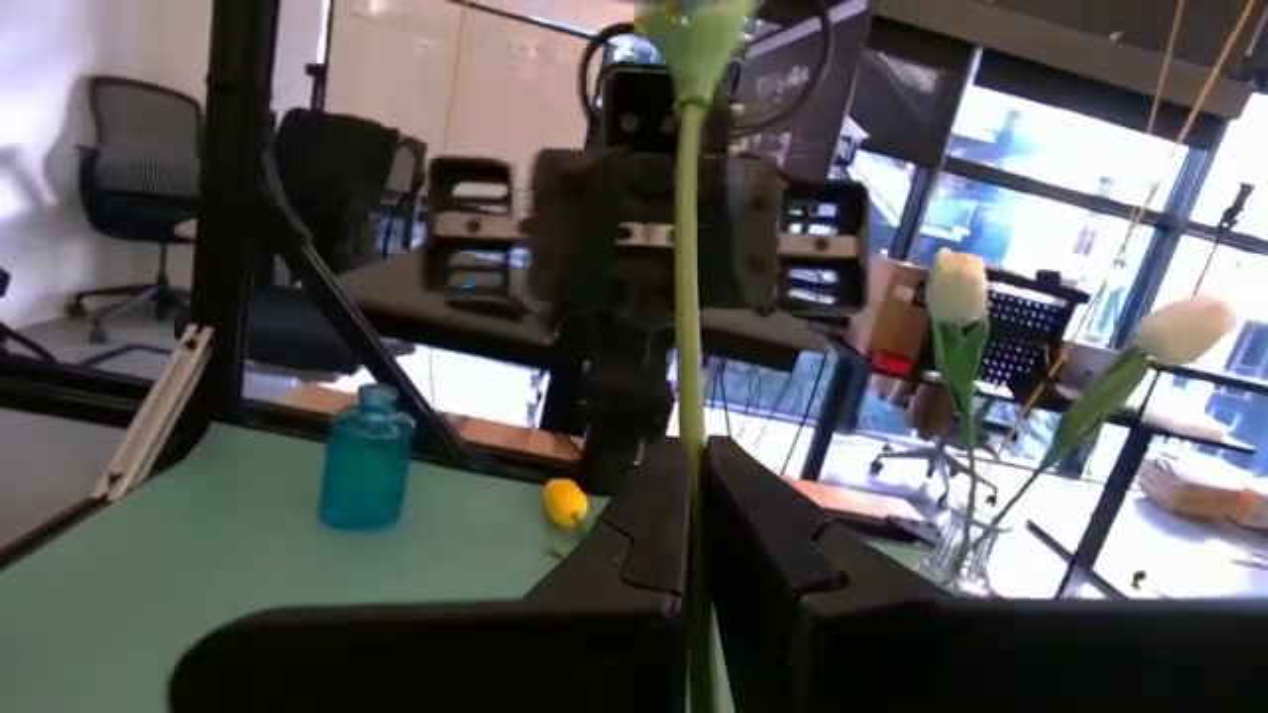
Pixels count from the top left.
Q: What's the actual width across the blue vase? I need it in m.
A: 0.059
Q: Can you tell how far the blue vase is from the camera? I need it in m.
A: 0.487
